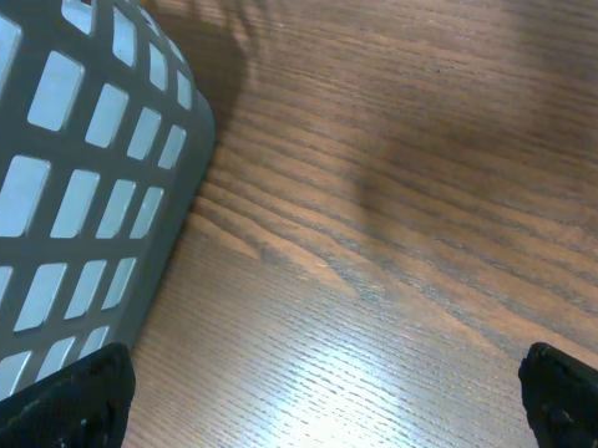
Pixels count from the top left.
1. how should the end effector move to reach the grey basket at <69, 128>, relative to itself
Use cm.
Left by 7.7 centimeters; up by 4.4 centimeters; forward by 5.3 centimeters
